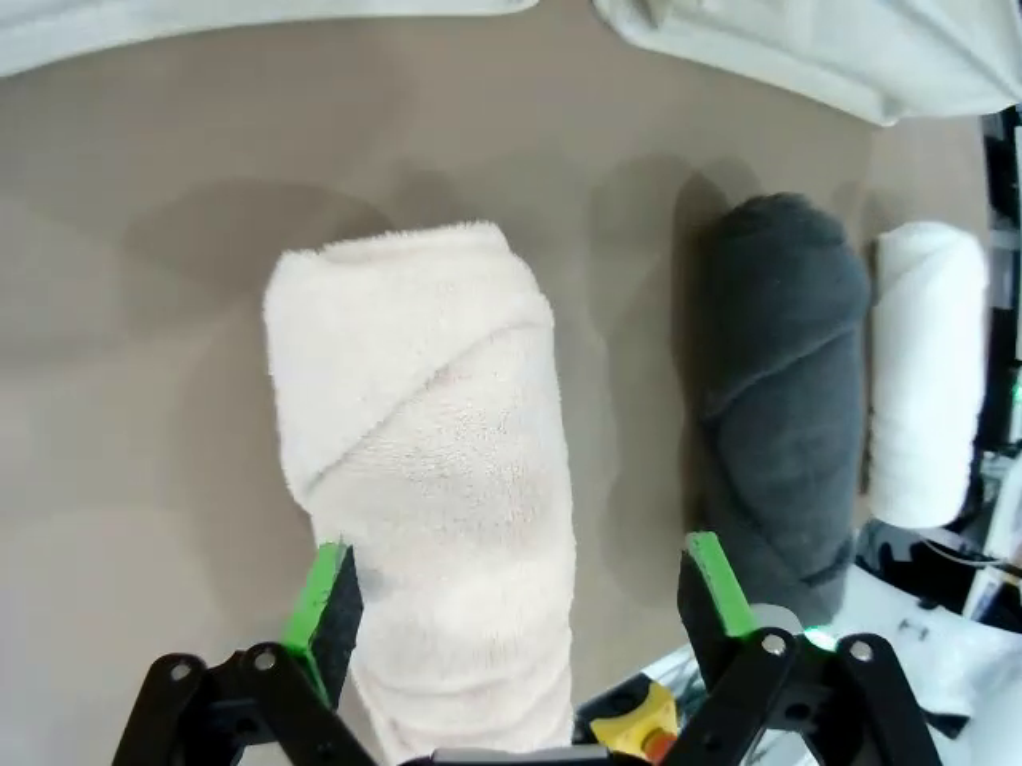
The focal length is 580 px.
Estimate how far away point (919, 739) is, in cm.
6.5
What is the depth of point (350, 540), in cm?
14.6
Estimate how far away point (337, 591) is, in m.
0.126
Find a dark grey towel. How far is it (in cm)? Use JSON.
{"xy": [786, 286], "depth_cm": 21.1}
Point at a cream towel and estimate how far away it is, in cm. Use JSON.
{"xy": [423, 454], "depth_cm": 14.2}
